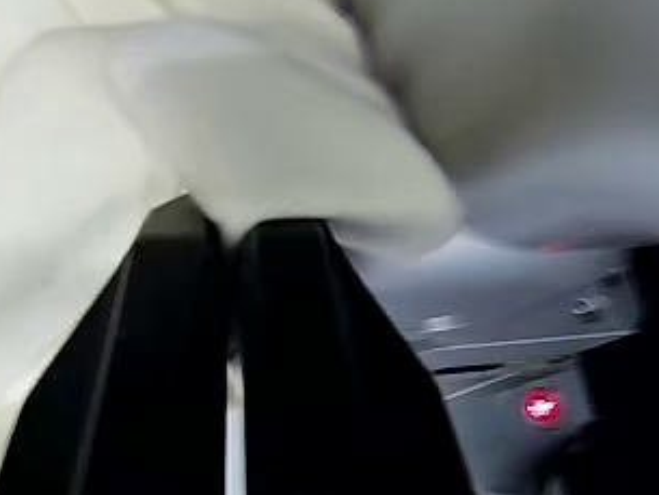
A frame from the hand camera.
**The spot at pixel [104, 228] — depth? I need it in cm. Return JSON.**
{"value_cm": 10.9}

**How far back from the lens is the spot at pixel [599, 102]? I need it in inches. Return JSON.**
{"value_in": 4.3}

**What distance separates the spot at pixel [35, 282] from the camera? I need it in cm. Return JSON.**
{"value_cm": 10.8}

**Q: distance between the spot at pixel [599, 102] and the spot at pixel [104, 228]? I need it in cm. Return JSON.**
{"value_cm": 8.5}

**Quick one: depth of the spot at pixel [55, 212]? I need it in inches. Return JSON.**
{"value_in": 4.4}

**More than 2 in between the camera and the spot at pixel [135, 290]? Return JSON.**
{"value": true}

